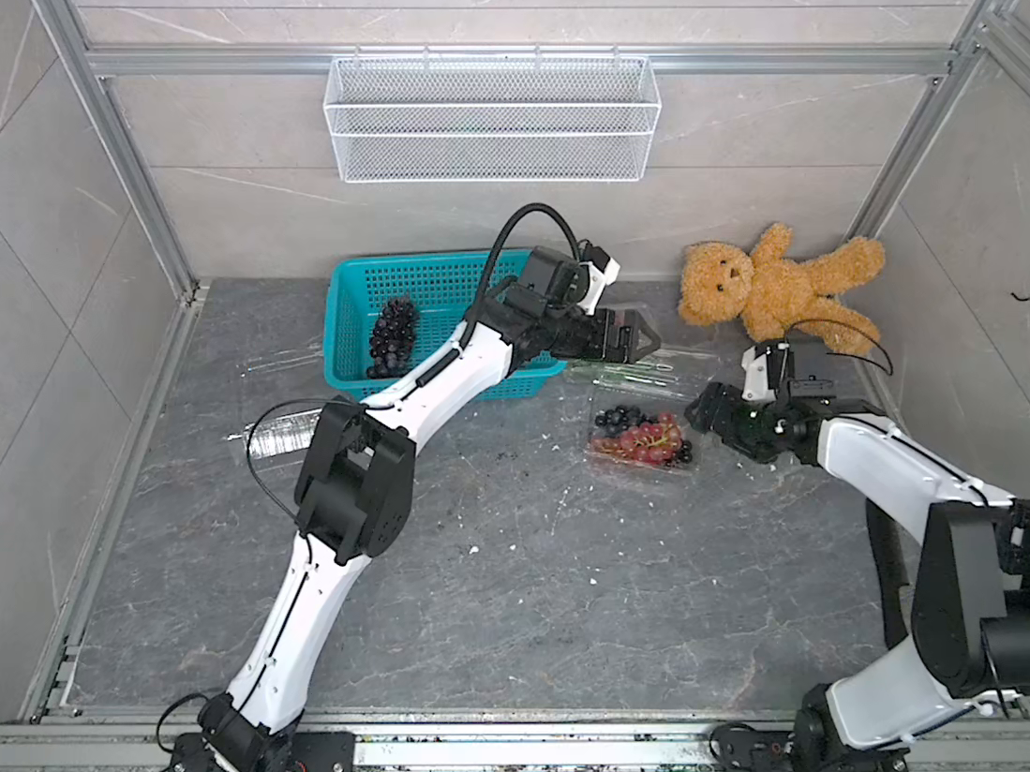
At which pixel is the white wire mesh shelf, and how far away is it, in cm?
(387, 128), 90.0 cm
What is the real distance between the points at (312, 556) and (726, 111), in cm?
84.4
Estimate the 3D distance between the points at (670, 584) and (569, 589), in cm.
13.3
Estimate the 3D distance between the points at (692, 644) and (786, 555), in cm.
18.7
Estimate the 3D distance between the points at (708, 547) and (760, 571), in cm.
7.0
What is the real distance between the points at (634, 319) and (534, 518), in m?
0.316
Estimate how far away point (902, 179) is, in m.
1.073
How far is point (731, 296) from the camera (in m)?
1.117
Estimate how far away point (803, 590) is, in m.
0.888
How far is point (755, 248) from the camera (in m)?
1.169
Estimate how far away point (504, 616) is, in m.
0.864
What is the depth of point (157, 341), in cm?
120.7
